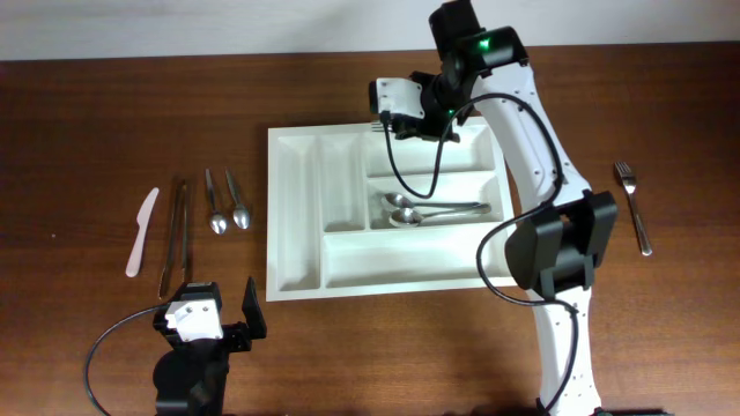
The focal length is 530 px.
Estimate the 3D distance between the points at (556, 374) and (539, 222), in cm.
23.0
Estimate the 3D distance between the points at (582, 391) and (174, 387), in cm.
48.6
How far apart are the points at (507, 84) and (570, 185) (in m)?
0.14
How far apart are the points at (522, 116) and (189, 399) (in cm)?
47.9
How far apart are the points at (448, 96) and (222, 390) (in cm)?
48.7
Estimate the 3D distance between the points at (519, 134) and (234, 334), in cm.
44.4
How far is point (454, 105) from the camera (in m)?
0.74
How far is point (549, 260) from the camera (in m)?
0.57
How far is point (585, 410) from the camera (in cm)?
66.8
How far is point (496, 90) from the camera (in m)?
0.60
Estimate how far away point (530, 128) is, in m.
0.58
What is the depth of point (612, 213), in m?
0.55
